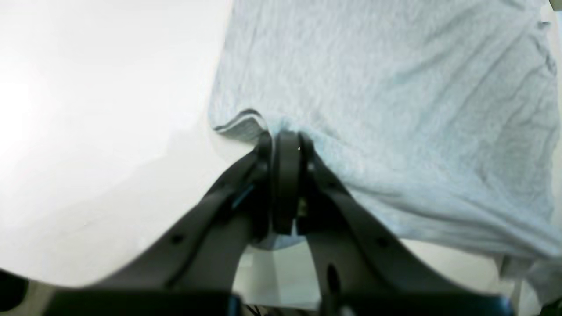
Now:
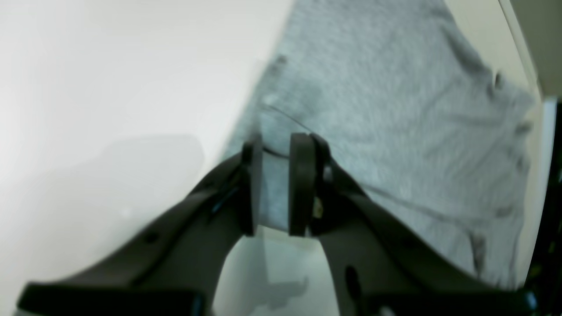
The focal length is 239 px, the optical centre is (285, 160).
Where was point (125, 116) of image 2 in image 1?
out of view
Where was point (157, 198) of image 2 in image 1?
[198, 21]
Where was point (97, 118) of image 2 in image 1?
out of view
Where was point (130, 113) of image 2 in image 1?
out of view
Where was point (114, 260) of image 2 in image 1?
on the gripper
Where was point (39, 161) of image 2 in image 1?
out of view
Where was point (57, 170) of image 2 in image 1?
out of view
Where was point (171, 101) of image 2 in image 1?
out of view
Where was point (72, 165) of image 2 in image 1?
out of view
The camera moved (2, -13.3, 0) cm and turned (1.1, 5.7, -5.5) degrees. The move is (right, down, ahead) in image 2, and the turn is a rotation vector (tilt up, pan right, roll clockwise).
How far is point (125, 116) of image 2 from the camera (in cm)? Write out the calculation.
Match in image 1: out of view, so can't triangulate
Estimated depth: about 15.7 cm
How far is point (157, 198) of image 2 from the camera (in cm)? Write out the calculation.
Match in image 1: (198, 21)
Lens distortion: small
With the camera's turn undone = (198, 21) rotated by (-1.1, -5.7, 5.5) degrees = (185, 13)
Disparity in y = 13 - 198 = -185 px
Pixels from centre = 13 - 160 = -147 px
Depth = (focal length * move down - pixels from centre * move ahead) / disparity = (239 * (-13.3) - (-147) * 0) / (-185) = (-3178.7 - 0) / (-185) = -3178.7 / (-185) = 17.2 cm
